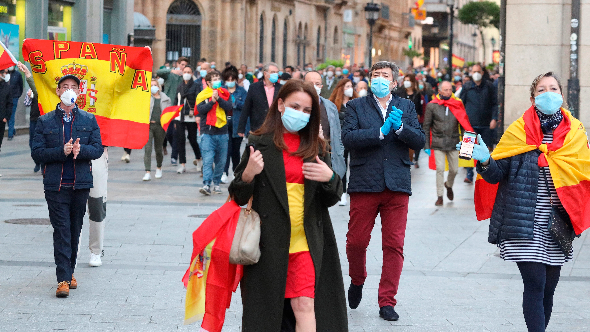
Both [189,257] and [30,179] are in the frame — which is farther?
[30,179]

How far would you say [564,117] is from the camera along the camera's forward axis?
18.6ft

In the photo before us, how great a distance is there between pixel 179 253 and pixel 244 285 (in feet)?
15.0

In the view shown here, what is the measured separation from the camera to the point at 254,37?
44490 mm

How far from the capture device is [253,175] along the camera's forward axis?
4.78 metres

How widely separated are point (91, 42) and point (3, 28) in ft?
44.7

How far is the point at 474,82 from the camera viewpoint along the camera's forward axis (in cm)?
1970

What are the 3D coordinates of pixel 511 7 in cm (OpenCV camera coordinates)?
(303, -221, 1350)

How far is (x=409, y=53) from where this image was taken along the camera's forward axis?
74003 millimetres

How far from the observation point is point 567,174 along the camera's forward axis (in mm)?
5480

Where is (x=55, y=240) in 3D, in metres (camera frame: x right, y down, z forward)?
(-1.88, 0.58, 7.50)

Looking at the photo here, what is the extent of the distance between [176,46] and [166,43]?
513 mm

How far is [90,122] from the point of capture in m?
7.63

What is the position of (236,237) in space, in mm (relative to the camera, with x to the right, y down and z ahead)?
(-293, 360, 4817)

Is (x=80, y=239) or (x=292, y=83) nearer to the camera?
(x=292, y=83)

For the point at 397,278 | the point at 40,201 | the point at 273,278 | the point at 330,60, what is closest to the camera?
the point at 273,278

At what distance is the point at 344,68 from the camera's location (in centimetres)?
3376

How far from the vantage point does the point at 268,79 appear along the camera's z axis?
44.9ft

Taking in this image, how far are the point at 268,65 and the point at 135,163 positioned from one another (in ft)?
20.8

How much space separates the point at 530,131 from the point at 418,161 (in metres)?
16.4

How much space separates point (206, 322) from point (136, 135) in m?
4.34

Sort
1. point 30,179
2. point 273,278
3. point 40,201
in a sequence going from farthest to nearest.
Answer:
point 30,179
point 40,201
point 273,278

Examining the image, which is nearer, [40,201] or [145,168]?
[40,201]
